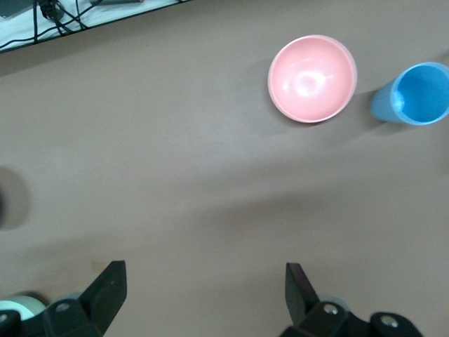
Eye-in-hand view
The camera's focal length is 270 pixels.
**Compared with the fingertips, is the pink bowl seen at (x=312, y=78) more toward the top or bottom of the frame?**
The pink bowl seen at (x=312, y=78) is closer to the top edge than the fingertips.

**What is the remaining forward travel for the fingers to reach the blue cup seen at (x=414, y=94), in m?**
Around 0.283 m to go.

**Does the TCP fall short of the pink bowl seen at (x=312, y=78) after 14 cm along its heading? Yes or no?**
yes

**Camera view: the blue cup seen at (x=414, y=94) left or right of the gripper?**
Easy: right.

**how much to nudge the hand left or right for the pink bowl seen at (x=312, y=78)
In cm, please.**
Just about 16.4 cm right.

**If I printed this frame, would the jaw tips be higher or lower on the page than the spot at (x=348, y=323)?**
In the frame, the jaw tips appear higher than the spot at (x=348, y=323).

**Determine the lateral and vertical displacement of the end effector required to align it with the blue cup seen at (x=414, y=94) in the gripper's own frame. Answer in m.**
You'd move 0.315 m right and 0.148 m up.

